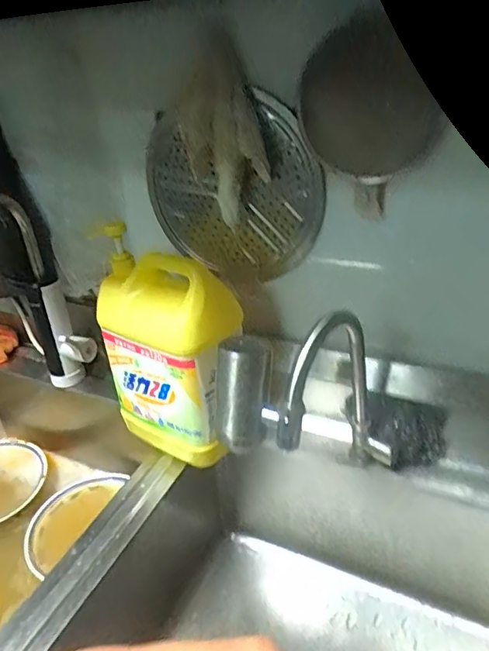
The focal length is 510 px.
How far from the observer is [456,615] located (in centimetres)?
75.1

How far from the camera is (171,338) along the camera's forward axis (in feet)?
2.071

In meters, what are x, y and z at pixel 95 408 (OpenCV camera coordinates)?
(-0.362, 0.203, 1.248)

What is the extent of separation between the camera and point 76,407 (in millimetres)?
1227

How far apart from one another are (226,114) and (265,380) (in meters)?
0.319

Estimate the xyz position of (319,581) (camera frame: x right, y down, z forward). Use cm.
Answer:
(12.0, 41.1, 82.1)

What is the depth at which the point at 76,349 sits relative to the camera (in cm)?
85.4

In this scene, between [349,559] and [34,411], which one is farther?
[34,411]

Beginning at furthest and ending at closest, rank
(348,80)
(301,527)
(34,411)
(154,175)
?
1. (34,411)
2. (301,527)
3. (154,175)
4. (348,80)

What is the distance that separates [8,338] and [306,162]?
70.9 cm

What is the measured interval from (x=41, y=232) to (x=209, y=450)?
393mm

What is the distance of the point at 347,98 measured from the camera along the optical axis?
59.2cm

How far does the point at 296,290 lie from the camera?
727 mm

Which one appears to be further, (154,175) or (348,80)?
(154,175)

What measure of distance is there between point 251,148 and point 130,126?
10.18 inches

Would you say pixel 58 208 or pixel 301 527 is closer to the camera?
pixel 58 208

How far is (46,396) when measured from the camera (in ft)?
3.908

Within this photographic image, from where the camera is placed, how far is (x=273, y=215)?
0.688 metres

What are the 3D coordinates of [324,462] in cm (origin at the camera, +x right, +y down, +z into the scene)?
(11.6, 20.0, 74.7)

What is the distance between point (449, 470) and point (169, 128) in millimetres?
579

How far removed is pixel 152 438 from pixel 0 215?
378mm

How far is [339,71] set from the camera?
0.573 metres

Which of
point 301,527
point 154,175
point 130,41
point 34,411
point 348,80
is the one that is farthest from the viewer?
point 34,411
